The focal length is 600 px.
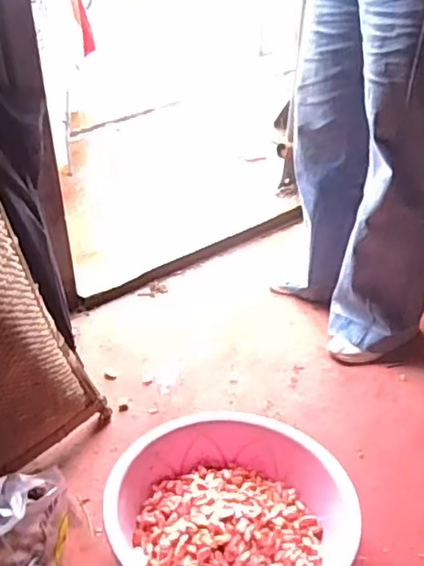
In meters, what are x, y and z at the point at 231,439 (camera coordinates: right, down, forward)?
(0.033, 0.271, 1.026)

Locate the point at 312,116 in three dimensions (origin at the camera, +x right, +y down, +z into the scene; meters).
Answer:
(0.201, -0.333, 1.289)

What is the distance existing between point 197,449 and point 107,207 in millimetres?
1176

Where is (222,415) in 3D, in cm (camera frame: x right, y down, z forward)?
(1.8, 22.6, 101.3)

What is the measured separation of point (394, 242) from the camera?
4.014ft

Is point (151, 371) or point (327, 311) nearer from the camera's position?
point (151, 371)

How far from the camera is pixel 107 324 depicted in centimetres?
142.4

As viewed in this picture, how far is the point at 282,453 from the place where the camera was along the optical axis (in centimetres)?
99.2

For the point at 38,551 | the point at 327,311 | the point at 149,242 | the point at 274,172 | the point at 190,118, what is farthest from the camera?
the point at 190,118

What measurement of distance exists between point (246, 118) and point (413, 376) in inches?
59.77

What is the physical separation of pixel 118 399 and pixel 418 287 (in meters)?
0.659

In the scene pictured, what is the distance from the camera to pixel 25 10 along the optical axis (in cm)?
111.5

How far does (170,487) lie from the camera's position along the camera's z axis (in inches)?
38.52

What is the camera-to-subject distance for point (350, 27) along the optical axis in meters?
1.142

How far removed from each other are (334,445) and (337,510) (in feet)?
0.808

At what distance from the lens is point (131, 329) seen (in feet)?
4.630

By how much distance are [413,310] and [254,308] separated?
0.371 meters

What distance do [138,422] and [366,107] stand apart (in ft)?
2.365

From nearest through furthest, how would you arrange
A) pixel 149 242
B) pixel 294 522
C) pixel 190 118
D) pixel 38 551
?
pixel 38 551 < pixel 294 522 < pixel 149 242 < pixel 190 118

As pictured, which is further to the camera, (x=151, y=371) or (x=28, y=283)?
(x=151, y=371)

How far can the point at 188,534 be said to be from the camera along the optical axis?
867 mm

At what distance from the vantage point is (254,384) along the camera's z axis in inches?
49.98

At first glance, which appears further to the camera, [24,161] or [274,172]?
[274,172]
